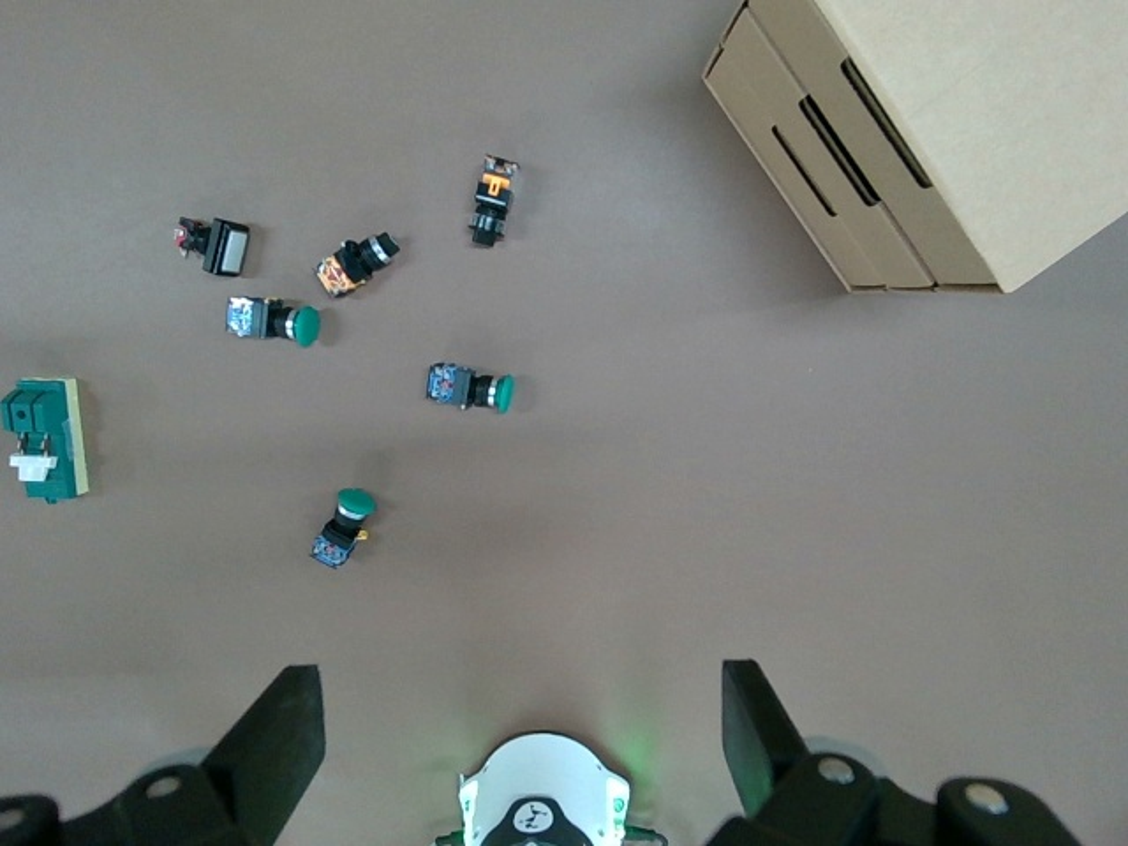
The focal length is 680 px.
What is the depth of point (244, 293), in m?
0.662
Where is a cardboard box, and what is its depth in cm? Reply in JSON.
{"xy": [942, 140], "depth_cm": 38.1}
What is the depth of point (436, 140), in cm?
62.9
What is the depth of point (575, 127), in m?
0.623
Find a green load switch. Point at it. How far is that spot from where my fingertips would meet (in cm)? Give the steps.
Where the fingertips would meet: at (523, 674), depth: about 16.4 cm
Green load switch: at (41, 409), depth: about 64.8 cm
Forward = object depth - fingertip depth = 64.8 - 16.4 = 48.4 cm
Right of the fingertips: about -49.5 cm
Down from the fingertips: about -7.5 cm
Straight-line distance = sqrt(forward^2 + right^2 + down^2) = sqrt(48.4^2 + (-49.5)^2 + (-7.5)^2) = 69.6 cm
